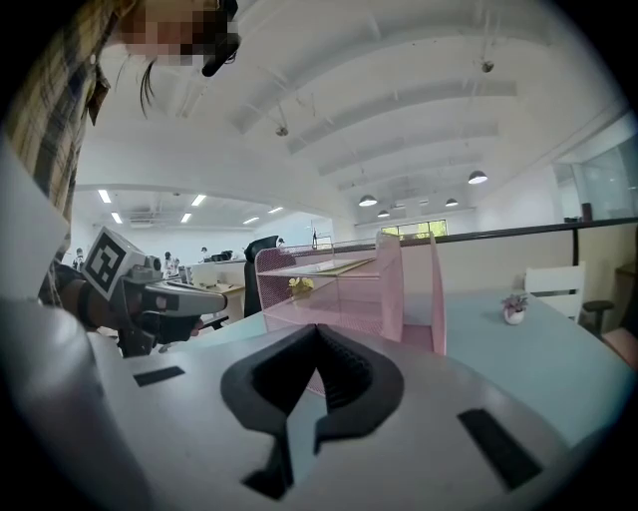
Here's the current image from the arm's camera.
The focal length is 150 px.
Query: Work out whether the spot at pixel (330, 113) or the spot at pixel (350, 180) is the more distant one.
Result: spot at pixel (350, 180)
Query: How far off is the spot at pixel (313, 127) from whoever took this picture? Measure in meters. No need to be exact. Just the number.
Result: 2.7
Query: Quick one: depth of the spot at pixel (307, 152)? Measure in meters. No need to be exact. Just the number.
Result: 3.5
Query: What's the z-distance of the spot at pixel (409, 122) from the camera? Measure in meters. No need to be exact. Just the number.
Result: 2.4
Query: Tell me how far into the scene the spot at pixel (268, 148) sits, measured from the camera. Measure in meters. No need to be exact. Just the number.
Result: 3.0
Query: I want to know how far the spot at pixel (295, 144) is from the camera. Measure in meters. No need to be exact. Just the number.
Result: 3.2
